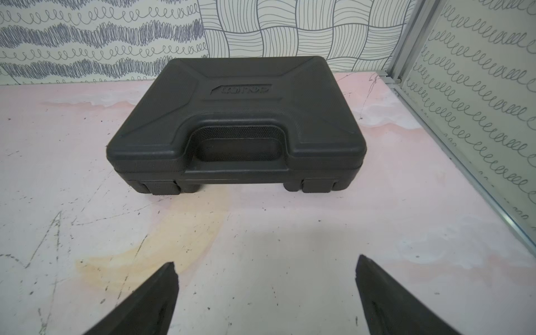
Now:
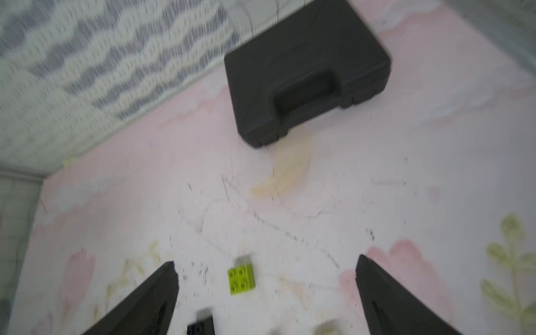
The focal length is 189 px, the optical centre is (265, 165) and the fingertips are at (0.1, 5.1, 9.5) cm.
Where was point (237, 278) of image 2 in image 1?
out of view
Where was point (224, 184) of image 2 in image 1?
[47, 231]
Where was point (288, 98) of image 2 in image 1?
[216, 143]
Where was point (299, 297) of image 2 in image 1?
out of view
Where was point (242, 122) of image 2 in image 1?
[122, 137]
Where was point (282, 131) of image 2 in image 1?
[185, 182]
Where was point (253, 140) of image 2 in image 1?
[130, 175]
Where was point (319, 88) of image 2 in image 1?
[263, 148]
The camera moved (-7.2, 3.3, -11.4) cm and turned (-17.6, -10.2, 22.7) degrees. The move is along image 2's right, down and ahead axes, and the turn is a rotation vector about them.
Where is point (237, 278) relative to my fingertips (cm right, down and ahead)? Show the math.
Match in image 1: out of view, so can't triangulate
Estimated depth ≈ 27.4 cm
Right of the camera ≈ -4.0 cm
Down from the camera ≈ 15.4 cm
Offset = (right, down, depth) - fingertips = (-4.0, 15.4, 27.4) - (0.1, 5.1, 9.5) = (-4.1, 10.3, 17.9) cm
Between the fingers? no
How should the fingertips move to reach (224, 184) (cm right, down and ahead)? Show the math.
Match in image 1: (47, 231)
Lens distortion: small
With the camera's turn undone = (47, 231) rotated by (17.6, 10.2, -22.7) degrees = (149, 221)
Disparity in x = 149 - 224 = -75 px
Pixels from centre = 149 - 265 = -116 px
Depth = (focal length · move right - pixels from centre · move ahead) / disparity = (189 · (-7.2) - (-116) · (-11.4)) / (-75) = (-1360.8 - 1322.4) / (-75) = -2683.2 / (-75) = 35.8 cm
Right of the camera ≈ -7.7 cm
Down from the camera ≈ 3.4 cm
Offset = (right, down, depth) - fingertips = (-7.7, 3.4, 35.8) - (0.1, 5.1, 9.5) = (-7.8, -1.7, 26.3) cm
Between the fingers? no
